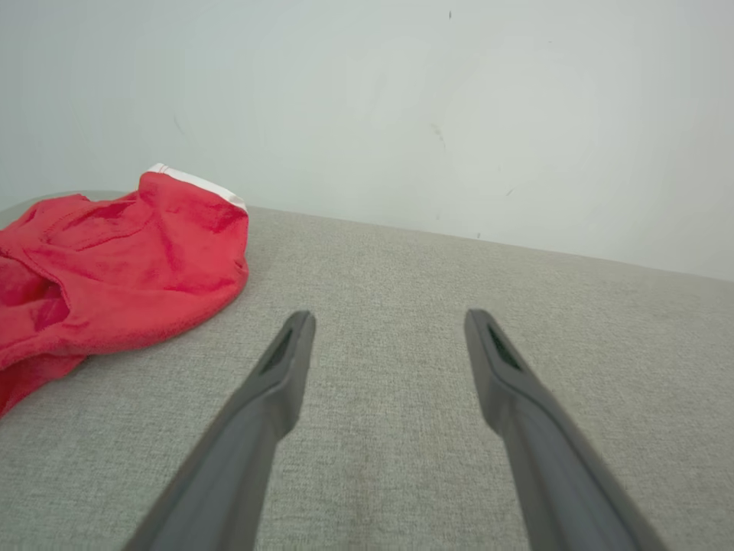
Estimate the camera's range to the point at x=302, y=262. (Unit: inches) Approximately 12.3 in.
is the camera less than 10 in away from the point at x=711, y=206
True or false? false
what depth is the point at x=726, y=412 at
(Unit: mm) I'd say 232 mm.
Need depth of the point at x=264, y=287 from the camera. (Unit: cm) About 27.3 cm from the camera.
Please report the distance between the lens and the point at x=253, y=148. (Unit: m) About 0.630 m from the camera.
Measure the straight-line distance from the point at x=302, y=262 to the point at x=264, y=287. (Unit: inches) About 1.9 in apart.
